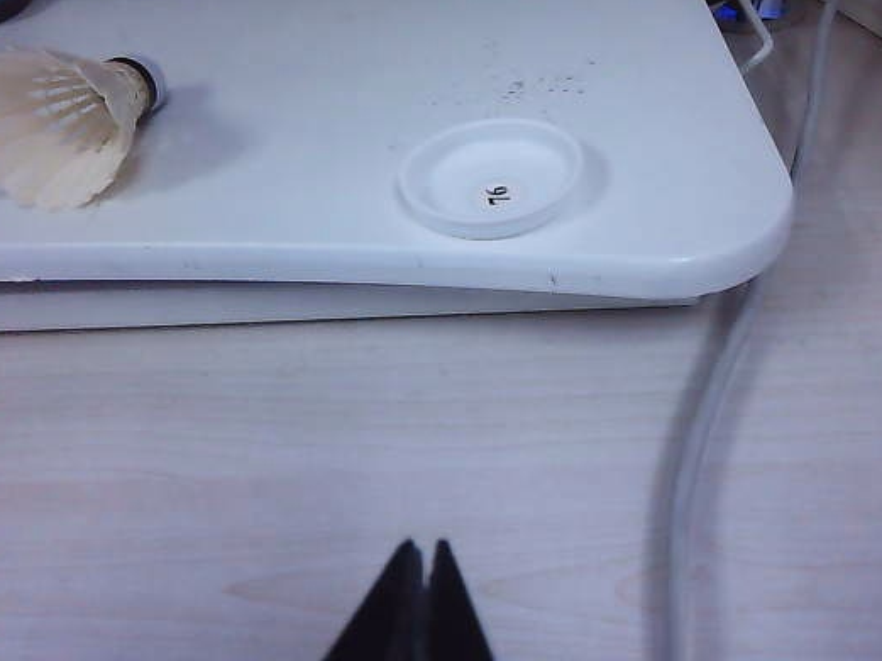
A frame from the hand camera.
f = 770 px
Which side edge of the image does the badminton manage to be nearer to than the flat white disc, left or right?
left
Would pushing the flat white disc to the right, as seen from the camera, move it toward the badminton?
no
